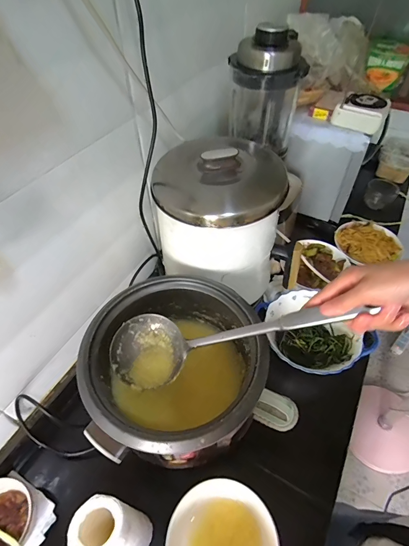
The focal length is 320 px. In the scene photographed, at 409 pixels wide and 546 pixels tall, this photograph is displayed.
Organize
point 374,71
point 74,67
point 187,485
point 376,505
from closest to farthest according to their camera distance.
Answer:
point 74,67
point 187,485
point 374,71
point 376,505

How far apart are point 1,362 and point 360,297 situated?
0.516 meters

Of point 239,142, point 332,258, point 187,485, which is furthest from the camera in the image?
point 332,258

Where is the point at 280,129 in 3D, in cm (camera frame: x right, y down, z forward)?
(17.9, -33.7, 75.0)

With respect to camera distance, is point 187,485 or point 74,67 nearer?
point 74,67

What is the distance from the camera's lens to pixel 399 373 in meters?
1.568

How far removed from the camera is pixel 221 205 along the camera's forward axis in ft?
1.768

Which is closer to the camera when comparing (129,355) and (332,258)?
(129,355)

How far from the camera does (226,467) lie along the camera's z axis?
563 mm

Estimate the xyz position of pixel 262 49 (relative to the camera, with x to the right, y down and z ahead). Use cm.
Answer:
(11.1, -42.9, 61.1)

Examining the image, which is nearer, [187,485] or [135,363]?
[135,363]

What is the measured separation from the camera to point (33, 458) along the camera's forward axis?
557 millimetres

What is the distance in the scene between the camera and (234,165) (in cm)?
54.8

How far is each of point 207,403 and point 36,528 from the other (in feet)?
1.107

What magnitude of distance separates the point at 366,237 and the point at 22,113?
34.95 inches

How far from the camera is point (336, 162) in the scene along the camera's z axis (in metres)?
0.887

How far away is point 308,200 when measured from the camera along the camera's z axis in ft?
3.551

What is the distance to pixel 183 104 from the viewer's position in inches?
27.05

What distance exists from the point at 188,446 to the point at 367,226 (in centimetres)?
84.8

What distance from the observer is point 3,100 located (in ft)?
1.157

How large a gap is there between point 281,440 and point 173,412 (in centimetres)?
25.1

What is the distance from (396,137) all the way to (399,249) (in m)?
0.691

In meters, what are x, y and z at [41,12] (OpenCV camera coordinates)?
(-0.183, -0.293, 0.358)
